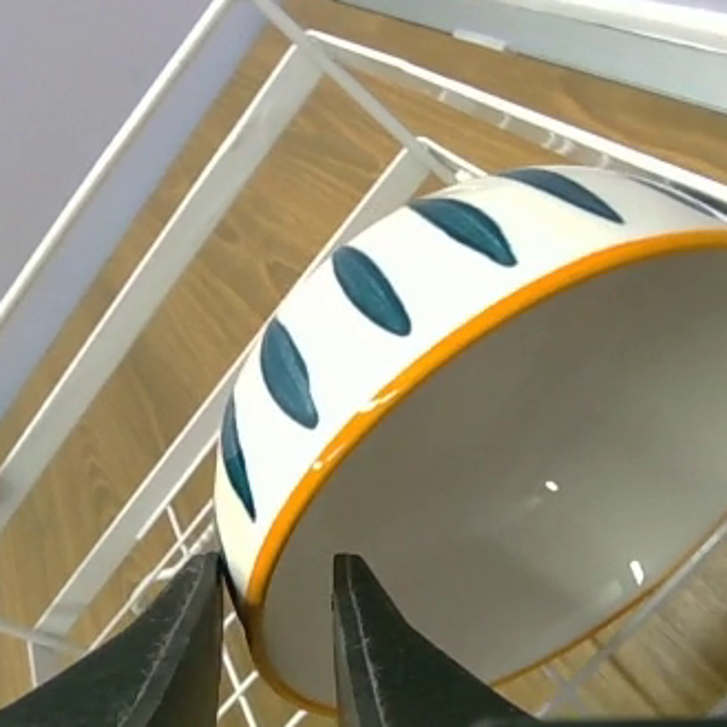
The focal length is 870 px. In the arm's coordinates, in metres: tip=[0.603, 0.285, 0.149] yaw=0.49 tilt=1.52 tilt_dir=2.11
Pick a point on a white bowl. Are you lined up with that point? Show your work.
White bowl: at (520, 394)
Spot straight below the gripper: (277, 574)
Gap right in the picture ≈ 0.032 m
Gap up in the picture ≈ 0.044 m
Picture right, in the arm's axes = (cos(yaw), sin(yaw)) = (cos(0.49), sin(0.49)) = (0.882, 0.471)
Picture up, in the arm's axes = (-sin(yaw), cos(yaw)) = (-0.471, 0.882)
Move = gap right · picture right + gap up · picture up = 0.032 · (0.882, 0.471) + 0.044 · (-0.471, 0.882) = (0.007, 0.054) m
Target = tip + move = (0.603, 0.285) + (0.007, 0.054) = (0.610, 0.339) m
Length of the move = √(0.007² + 0.054²) = 0.054 m
Lined up (within 0.02 m)? 0.054 ≥ 0.02, so no
